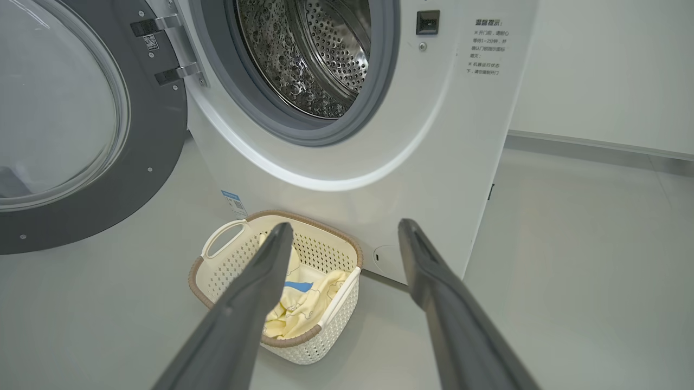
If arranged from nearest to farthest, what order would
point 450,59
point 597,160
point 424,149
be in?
point 450,59 → point 424,149 → point 597,160

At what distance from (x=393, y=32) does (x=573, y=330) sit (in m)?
0.557

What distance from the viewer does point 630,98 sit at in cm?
65.8

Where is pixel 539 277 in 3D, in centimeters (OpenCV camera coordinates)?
(39.3, 17.1, 53.2)

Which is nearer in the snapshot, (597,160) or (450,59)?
(450,59)

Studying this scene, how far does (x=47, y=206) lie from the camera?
0.387m

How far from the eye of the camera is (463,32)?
0.775 ft

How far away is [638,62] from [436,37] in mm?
733

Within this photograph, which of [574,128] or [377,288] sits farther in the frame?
[574,128]

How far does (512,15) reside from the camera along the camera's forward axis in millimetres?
212

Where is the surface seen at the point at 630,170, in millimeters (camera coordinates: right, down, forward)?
(829, -63, 744)

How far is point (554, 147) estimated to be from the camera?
85.2 centimetres

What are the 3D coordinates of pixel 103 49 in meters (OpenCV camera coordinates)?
(-0.333, -0.197, 0.355)

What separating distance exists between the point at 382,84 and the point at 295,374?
46.9 cm

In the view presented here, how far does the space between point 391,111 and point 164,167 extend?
0.408 metres

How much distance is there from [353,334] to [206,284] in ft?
0.920

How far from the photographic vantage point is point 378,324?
0.496m

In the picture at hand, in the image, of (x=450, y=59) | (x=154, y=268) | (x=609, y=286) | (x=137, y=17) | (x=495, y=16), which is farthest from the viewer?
(x=154, y=268)

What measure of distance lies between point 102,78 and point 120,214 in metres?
0.228

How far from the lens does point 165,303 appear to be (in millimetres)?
582

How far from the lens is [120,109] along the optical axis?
39.2 centimetres

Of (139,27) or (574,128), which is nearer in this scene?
(139,27)

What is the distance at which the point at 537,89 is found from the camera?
2.431ft
